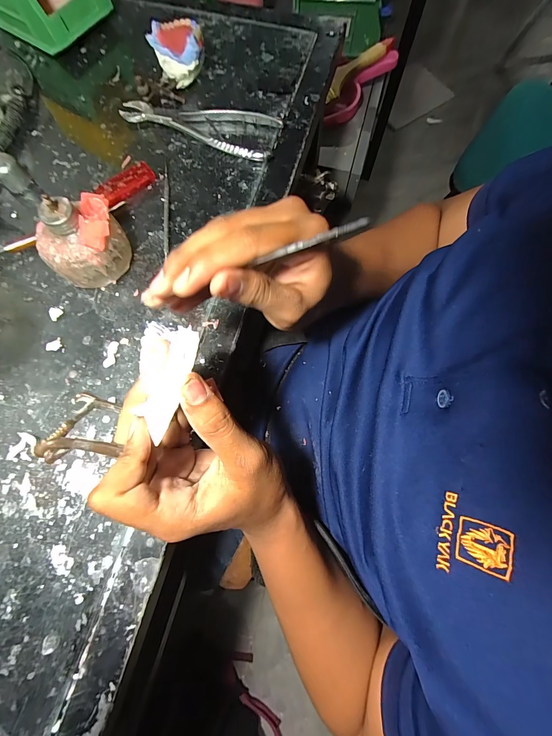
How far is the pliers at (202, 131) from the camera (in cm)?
37.6
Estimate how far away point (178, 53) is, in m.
0.359
